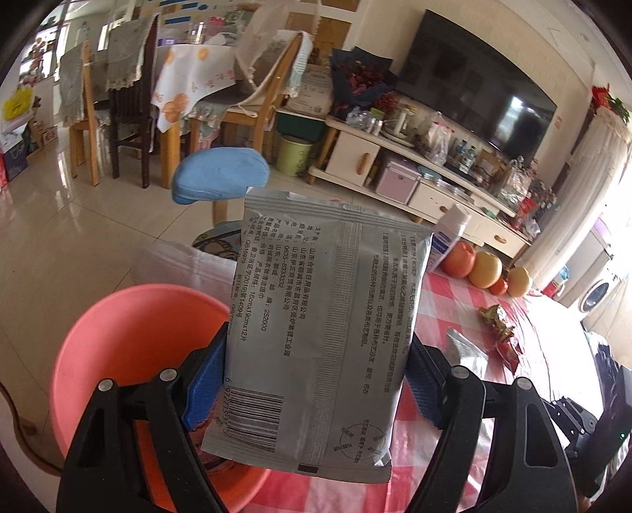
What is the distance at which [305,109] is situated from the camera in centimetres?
126.9

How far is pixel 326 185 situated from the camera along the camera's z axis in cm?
153.8

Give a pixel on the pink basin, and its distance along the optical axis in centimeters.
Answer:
(130, 336), 19.2 centimeters

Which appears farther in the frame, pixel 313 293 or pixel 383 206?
pixel 383 206

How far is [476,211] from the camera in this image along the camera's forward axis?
53.76 inches

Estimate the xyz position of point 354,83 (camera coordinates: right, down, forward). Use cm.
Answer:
(20.3, -98.1, 106.8)

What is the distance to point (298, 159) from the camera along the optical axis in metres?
1.43

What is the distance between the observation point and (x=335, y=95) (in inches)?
47.04

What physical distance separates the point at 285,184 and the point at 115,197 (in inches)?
40.24

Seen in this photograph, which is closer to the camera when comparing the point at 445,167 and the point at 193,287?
the point at 193,287

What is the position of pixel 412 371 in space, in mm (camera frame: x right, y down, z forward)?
(39, 46, 88)

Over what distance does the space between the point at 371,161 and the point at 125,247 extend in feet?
4.41

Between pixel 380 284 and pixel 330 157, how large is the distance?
55.05 inches

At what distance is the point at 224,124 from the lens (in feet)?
4.93

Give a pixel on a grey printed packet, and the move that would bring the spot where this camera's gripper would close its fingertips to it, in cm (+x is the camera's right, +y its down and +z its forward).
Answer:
(324,316), offset (0.3, -1.2, -3.4)

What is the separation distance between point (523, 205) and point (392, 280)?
6.322ft

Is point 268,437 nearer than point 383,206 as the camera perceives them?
Yes

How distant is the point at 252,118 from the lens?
1056 millimetres

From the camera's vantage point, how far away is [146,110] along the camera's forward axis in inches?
29.47
